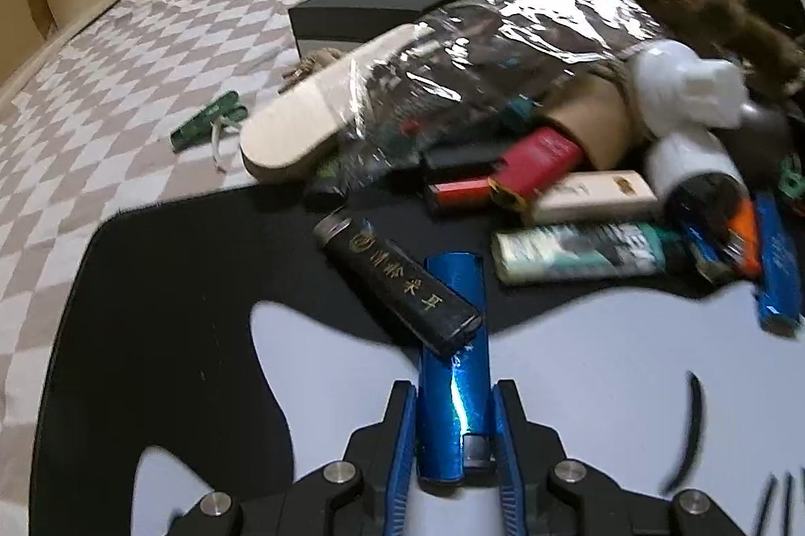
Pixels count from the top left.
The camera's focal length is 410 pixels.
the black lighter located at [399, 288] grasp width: 18 mm
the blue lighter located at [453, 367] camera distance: 118 mm
